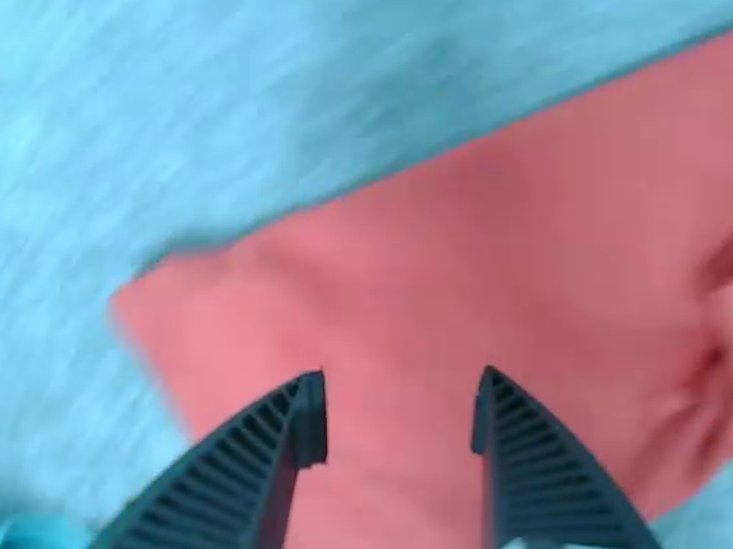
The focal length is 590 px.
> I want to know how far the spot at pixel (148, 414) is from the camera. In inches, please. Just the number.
9.3
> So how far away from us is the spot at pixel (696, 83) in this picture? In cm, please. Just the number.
21.2
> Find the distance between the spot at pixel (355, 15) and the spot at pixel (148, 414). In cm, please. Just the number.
17.3
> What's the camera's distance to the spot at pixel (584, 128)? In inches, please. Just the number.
8.5
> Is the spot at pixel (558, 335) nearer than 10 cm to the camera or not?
No.
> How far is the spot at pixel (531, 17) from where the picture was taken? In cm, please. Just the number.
21.7
